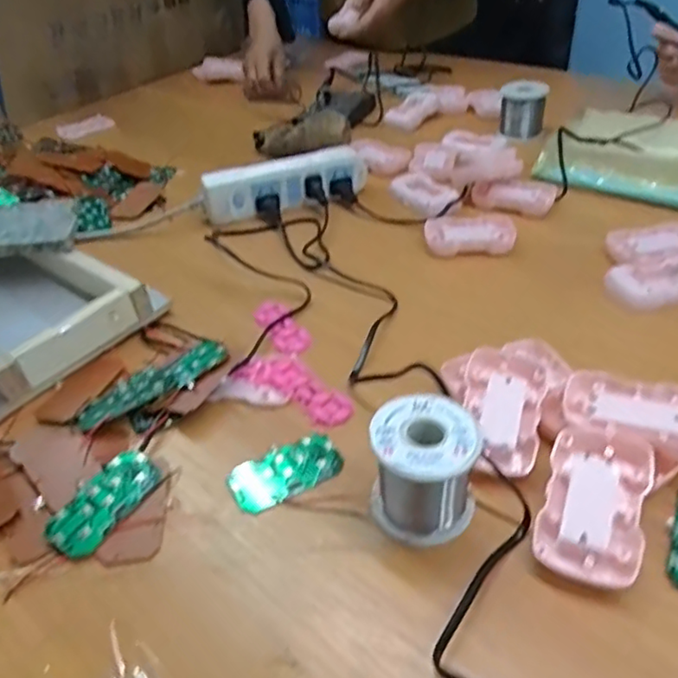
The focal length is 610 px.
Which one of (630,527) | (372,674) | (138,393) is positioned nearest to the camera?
(372,674)

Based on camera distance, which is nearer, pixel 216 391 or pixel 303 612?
pixel 303 612

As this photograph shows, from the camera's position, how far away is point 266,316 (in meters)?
0.537

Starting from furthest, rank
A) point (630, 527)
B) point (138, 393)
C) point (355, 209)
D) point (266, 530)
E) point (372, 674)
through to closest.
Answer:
point (355, 209), point (138, 393), point (266, 530), point (630, 527), point (372, 674)

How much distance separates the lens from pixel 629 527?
1.090ft

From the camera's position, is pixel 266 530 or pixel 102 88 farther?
pixel 102 88

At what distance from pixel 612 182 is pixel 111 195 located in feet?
1.962

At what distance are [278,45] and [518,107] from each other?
0.479 m

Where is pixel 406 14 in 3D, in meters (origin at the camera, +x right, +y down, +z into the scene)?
(0.119, -0.576, 1.074)

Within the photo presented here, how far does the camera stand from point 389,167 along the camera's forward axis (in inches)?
30.53

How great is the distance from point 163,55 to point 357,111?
0.509 metres

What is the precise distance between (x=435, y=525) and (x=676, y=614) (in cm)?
13.0

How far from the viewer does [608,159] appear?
69.3 centimetres

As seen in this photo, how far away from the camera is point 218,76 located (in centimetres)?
121.2

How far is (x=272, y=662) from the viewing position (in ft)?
1.007

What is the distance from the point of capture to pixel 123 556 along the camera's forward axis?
1.176 ft

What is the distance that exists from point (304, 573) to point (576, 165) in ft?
1.872

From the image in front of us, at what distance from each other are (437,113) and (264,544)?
749 mm

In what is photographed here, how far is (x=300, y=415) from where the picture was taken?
439 millimetres

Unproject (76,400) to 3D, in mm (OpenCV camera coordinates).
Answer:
(-200, 47, 462)

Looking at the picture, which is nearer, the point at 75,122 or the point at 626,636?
the point at 626,636

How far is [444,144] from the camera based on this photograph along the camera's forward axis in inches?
31.50

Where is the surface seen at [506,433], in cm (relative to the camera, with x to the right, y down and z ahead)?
(10.8, 6.1, 39.2)
